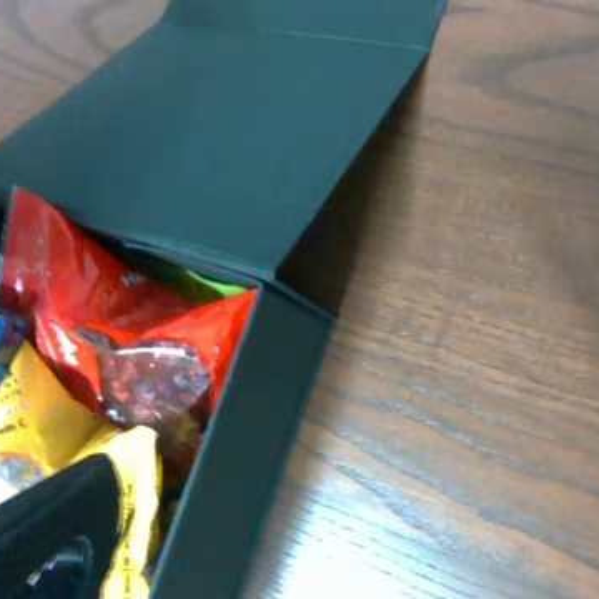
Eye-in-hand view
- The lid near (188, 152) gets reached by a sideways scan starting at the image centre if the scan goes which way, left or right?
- left
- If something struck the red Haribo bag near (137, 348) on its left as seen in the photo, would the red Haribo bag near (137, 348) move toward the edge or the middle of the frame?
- the middle
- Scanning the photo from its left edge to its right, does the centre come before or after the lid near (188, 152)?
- after
